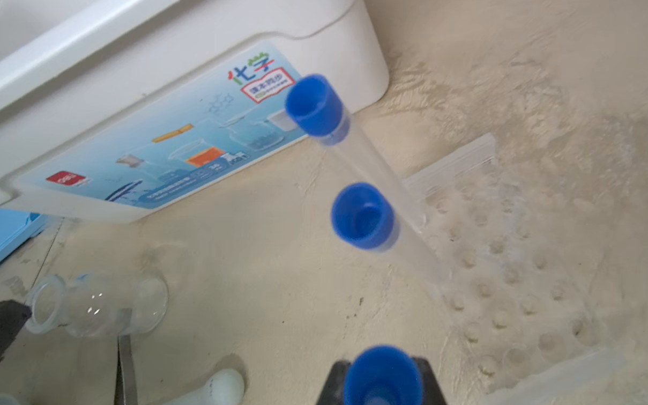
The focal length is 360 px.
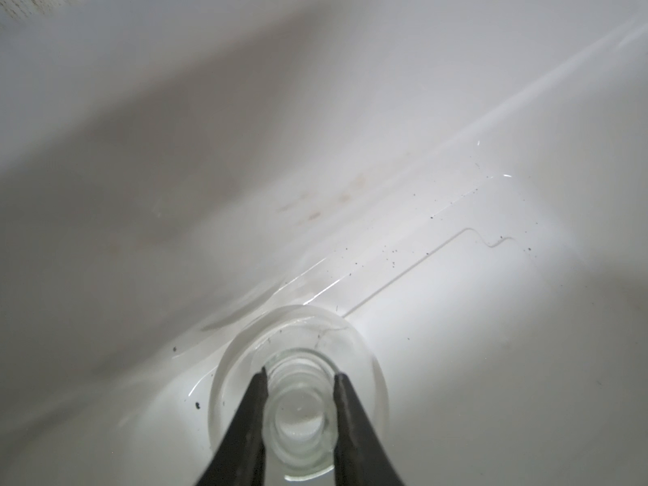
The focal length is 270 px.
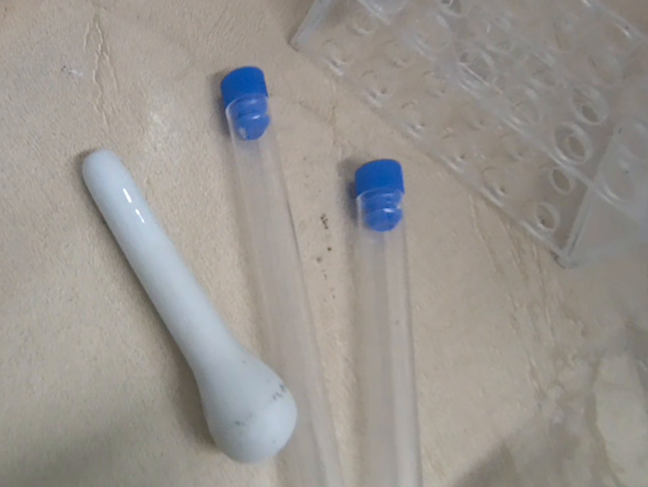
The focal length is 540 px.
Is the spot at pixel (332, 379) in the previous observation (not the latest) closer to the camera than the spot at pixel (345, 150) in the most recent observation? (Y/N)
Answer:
Y.
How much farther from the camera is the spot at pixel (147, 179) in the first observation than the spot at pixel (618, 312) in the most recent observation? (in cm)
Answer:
4.2
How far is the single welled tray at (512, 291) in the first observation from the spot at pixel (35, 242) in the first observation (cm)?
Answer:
45.5
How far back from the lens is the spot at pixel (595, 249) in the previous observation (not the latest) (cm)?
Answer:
21.3
